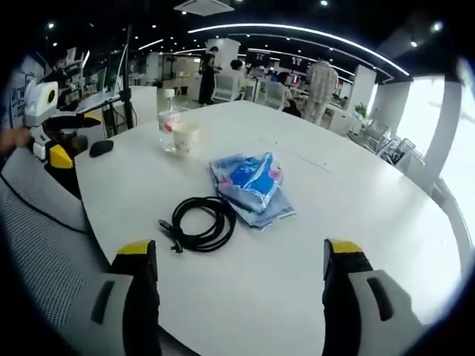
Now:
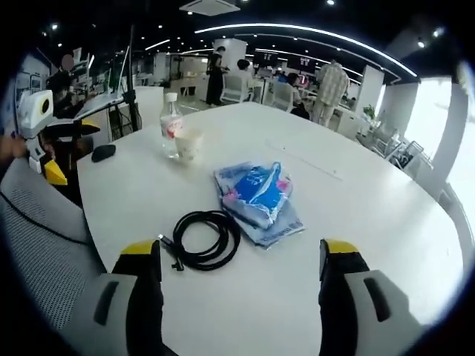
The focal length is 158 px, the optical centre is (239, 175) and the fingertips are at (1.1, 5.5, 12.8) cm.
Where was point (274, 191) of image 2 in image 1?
[266, 179]
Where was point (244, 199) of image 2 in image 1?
[239, 184]
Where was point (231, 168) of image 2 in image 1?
[226, 159]
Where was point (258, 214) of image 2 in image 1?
[252, 199]
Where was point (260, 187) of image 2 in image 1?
[253, 174]
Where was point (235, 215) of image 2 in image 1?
[230, 200]
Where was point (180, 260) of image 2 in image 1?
[179, 243]
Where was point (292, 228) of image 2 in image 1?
[284, 212]
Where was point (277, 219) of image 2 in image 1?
[269, 204]
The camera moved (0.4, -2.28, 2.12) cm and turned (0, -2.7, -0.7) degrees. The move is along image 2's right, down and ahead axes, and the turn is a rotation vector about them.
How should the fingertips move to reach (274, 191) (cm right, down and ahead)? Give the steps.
Same point in image 1: (266, 179)
Lens distortion: small
Corrected for the turn = (266, 179) rotated by (0, 2.7, 0.7) degrees = (274, 179)
Disparity in y = 179 − 191 = -12 px
Pixels from centre = 179 − 175 = 4 px
Depth = (focal length × move down − pixels from centre × move ahead) / disparity = (158 × (-2.28) − 4 × 2.12) / (-12) = (-360.24 − 8.48) / (-12) = -368.72 / (-12) = 30.7 cm
Right of the camera ≈ 6.9 cm
Down from the camera ≈ 3.3 cm
From the fingertips = (right, down, depth) − fingertips = (6.9, 3.3, 30.7) − (1.1, 5.5, 12.8) = (5.8, -2.2, 17.9) cm
Would closing now pinch that exact spot? no
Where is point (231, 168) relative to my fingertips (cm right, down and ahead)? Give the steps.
Same point in image 1: (226, 159)
Lens distortion: small
Corrected for the turn = (226, 159) rotated by (0, 2.7, 0.7) degrees = (234, 159)
Disparity in y = 159 − 168 = -9 px, too small to triangulate
Estimated depth ≈ 36.8 cm
Right of the camera = (x − centre x) × depth / focal length = (231 − 239) × 36.8 / 158 = -1.9 cm
Down from the camera = (y − centre y) × depth / focal length = (168 − 175) × 36.8 / 158 = -1.6 cm
From the fingertips = (right, down, depth) − fingertips = (-1.9, -1.6, 36.8) − (1.1, 5.5, 12.8) = (-3.0, -7.1, 24.0) cm
Would closing now pinch that exact spot? no
